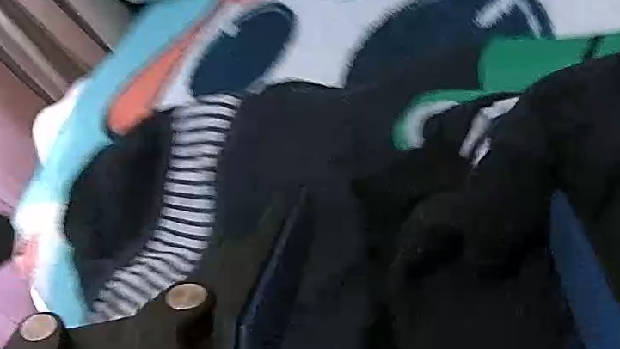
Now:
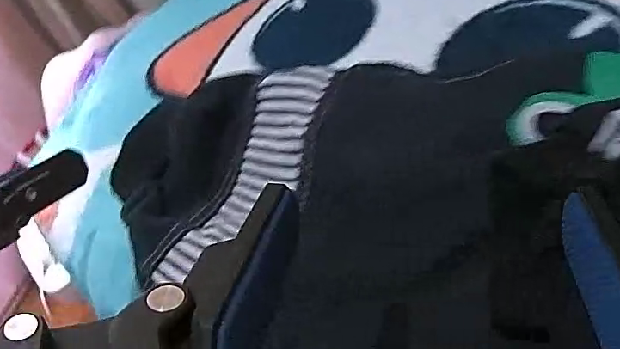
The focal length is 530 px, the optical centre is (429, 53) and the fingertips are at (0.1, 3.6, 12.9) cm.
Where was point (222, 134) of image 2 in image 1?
[153, 171]
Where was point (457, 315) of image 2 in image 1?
[374, 338]
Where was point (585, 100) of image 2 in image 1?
[471, 95]
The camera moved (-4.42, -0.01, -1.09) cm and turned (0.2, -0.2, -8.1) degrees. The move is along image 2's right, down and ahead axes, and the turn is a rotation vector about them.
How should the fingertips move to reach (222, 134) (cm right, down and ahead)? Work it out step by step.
In image 1: (153, 171)
Lens distortion: too large to triangulate
Depth by eye: about 24.8 cm
Right of the camera: about -10.3 cm
Down from the camera: about 4.0 cm
From the fingertips = (right, down, depth) - fingertips = (-10.3, 4.0, 24.8) - (0.1, 3.6, 12.9) = (-10.4, 0.4, 11.9) cm
Would the fingertips close on that exact spot? no
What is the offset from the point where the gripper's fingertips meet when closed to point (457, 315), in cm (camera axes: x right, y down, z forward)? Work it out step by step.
In image 1: (374, 338)
Lens distortion: too large to triangulate
Depth by eye: about 15.1 cm
Right of the camera: about 0.9 cm
Down from the camera: about 8.2 cm
From the fingertips = (right, down, depth) - fingertips = (0.9, 8.2, 15.1) - (0.1, 3.6, 12.9) = (0.8, 4.6, 2.2) cm
Would the fingertips close on that exact spot? no
